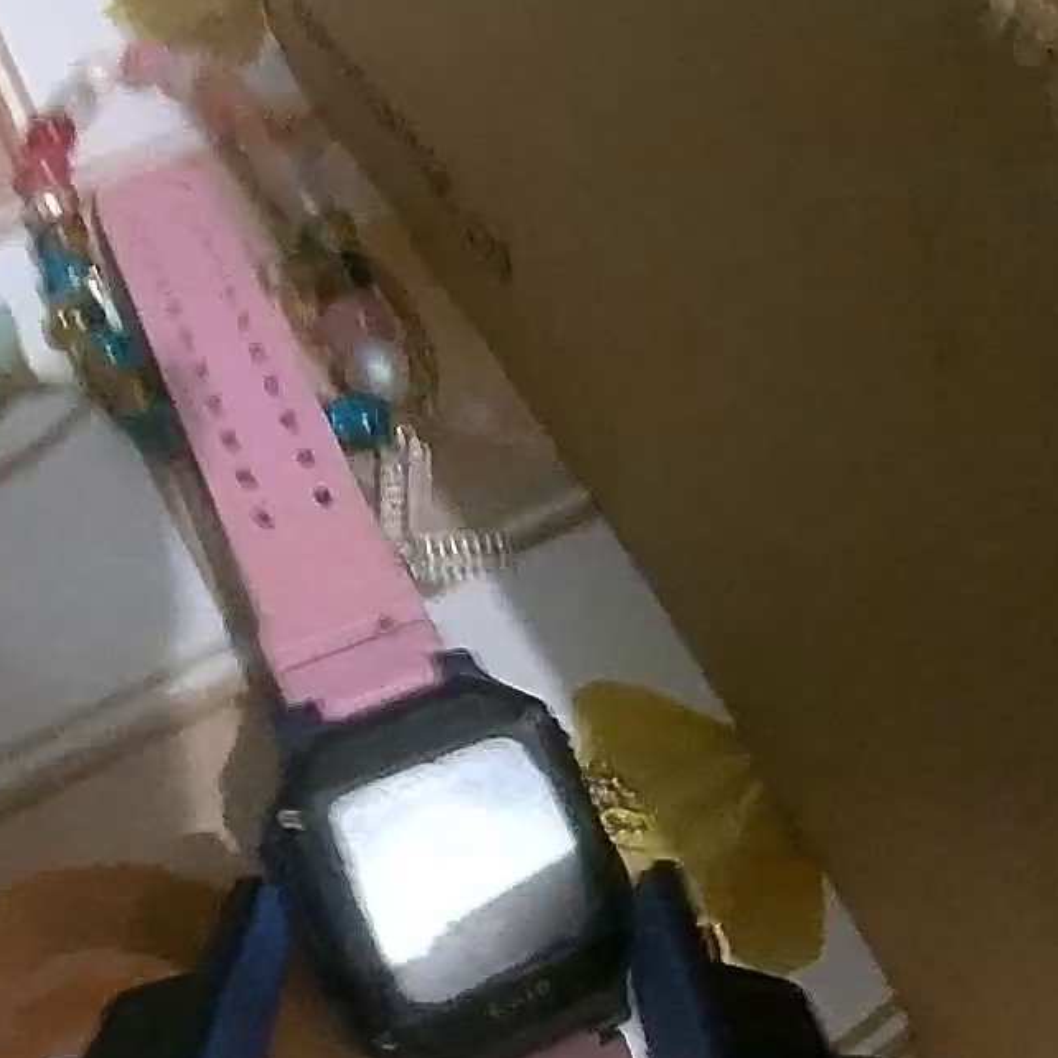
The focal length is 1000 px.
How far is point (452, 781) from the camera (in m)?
0.132
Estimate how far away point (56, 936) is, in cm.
15.4
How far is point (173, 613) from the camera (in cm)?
17.4
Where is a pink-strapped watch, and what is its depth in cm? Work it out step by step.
Position in the image: (445, 870)
Endpoints: (273, 882), (572, 752)
Size in the image = √((572 − 273)² + (882 − 752)²) = 326 px
True size ≈ 4.4 cm
Depth = focal length × true size ÷ size in the image = 1000 × 4.4 ÷ 326 = 13.5 cm
